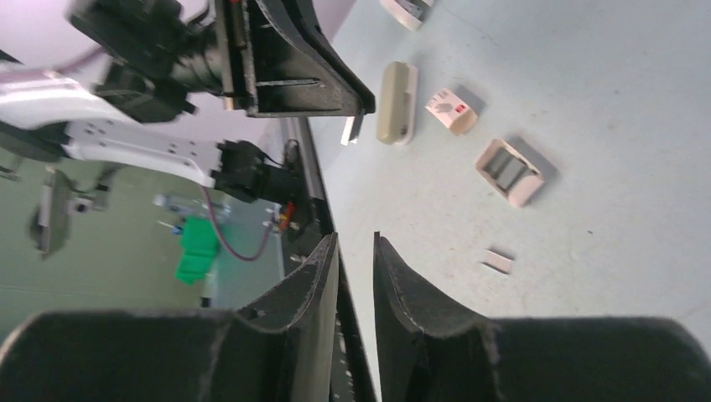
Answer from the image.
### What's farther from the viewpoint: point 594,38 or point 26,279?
Point 26,279.

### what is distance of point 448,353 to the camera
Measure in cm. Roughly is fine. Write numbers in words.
Four centimetres.

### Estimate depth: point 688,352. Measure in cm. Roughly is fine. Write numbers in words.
Three centimetres.

